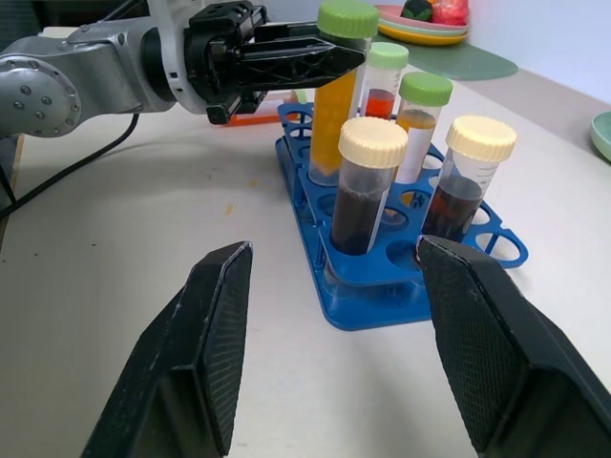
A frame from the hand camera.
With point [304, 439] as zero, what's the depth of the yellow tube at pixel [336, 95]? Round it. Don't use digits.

Five centimetres.

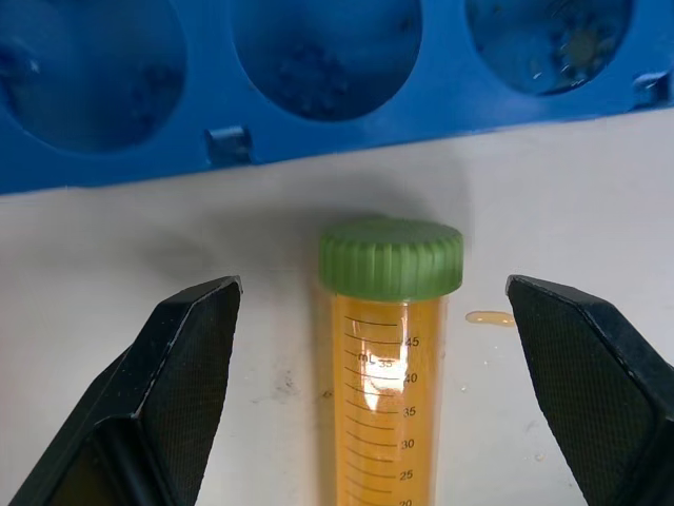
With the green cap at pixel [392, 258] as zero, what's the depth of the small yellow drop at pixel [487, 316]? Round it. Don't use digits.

Three centimetres.

